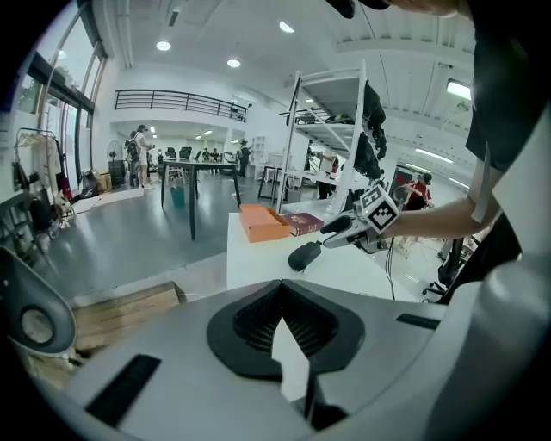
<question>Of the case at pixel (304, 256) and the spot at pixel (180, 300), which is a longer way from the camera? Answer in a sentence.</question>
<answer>It would be the spot at pixel (180, 300).</answer>
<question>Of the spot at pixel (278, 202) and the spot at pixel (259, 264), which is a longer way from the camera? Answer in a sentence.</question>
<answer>It would be the spot at pixel (278, 202).</answer>
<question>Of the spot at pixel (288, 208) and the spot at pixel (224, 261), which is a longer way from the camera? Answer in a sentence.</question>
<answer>It would be the spot at pixel (288, 208).</answer>
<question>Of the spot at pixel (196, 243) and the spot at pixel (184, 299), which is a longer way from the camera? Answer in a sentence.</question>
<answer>It would be the spot at pixel (196, 243).</answer>
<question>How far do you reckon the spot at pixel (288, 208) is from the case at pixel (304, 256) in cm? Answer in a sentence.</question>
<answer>It's about 94.3cm.</answer>
